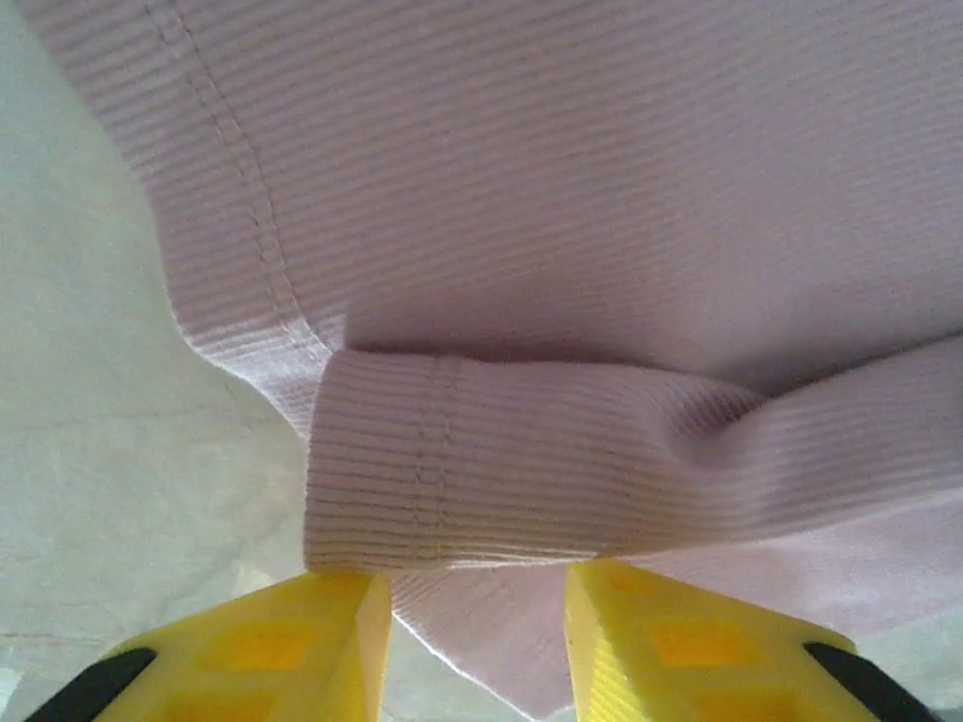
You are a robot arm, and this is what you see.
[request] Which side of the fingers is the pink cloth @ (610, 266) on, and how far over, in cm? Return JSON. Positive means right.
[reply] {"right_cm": 1.9}
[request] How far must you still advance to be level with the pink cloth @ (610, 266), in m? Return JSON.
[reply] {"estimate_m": 0.014}
